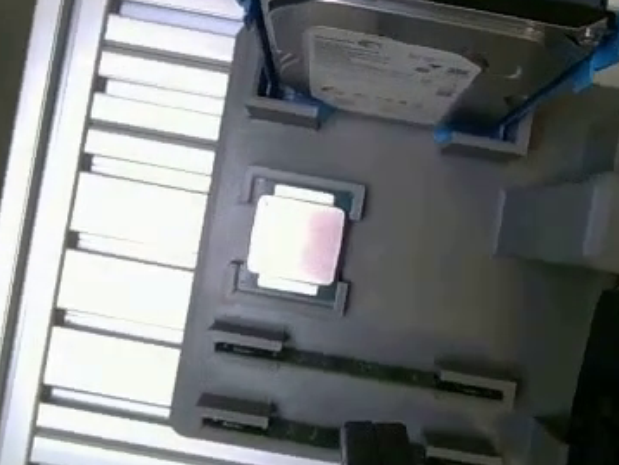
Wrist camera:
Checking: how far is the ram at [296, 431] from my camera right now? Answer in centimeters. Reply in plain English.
Looking through the camera, the ram at [296, 431] is about 32.9 cm away.

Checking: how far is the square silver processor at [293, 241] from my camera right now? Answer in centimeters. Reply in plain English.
Looking through the camera, the square silver processor at [293, 241] is about 32.1 cm away.

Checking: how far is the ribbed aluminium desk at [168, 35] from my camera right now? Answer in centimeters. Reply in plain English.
Looking through the camera, the ribbed aluminium desk at [168, 35] is about 34.6 cm away.

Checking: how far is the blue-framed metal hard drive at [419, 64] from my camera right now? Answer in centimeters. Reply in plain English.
Looking through the camera, the blue-framed metal hard drive at [419, 64] is about 23.3 cm away.

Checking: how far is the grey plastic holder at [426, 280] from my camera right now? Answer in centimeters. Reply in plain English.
Looking through the camera, the grey plastic holder at [426, 280] is about 33.3 cm away.

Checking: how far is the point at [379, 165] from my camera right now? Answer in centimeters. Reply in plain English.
Looking through the camera, the point at [379, 165] is about 33.4 cm away.

